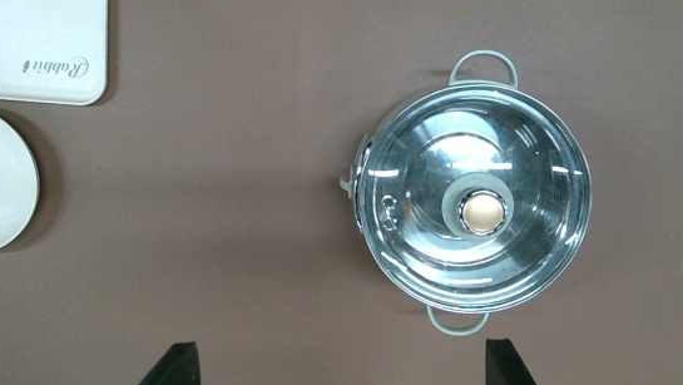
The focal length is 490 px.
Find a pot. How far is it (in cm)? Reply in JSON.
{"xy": [479, 198], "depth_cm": 45.5}
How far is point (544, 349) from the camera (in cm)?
65.8
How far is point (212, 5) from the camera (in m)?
0.617
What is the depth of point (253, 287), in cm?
65.9
